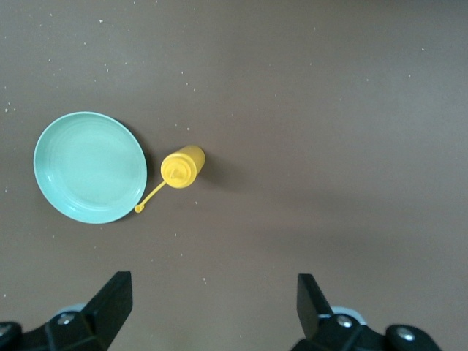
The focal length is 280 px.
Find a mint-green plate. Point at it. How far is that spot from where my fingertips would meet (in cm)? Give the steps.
Where the fingertips would meet: pixel (217, 279), depth ≈ 16.4 cm
Mint-green plate: pixel (90, 164), depth ≈ 51.0 cm
Forward = object depth - fingertip depth = 51.0 - 16.4 = 34.6 cm
Right of the fingertips ≈ -25.3 cm
Down from the fingertips ≈ -8.3 cm
Straight-line distance = sqrt(forward^2 + right^2 + down^2) = sqrt(34.6^2 + (-25.3)^2 + (-8.3)^2) = 43.7 cm
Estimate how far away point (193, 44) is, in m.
0.475
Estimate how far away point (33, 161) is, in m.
0.515
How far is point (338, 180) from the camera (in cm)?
52.0
